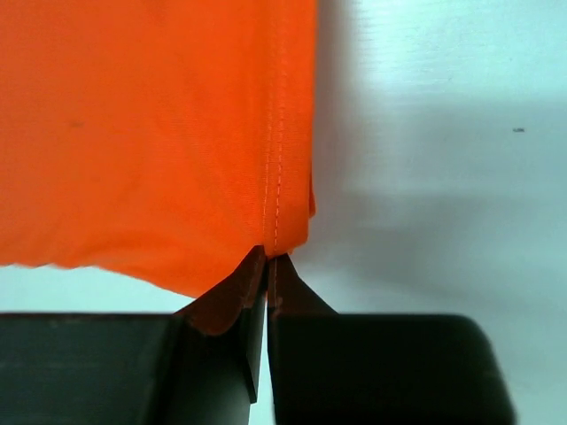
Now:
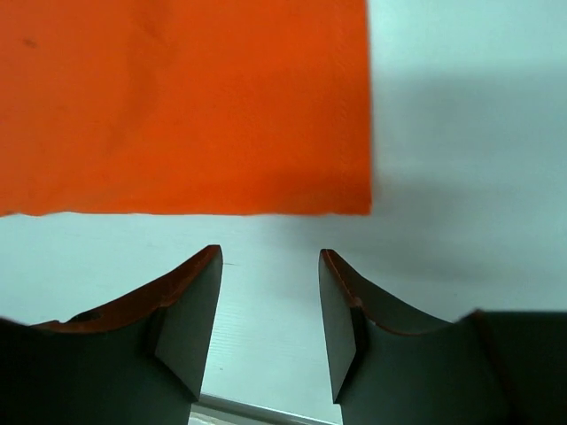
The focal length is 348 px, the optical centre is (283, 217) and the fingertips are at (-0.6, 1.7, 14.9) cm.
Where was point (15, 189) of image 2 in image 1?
[51, 243]
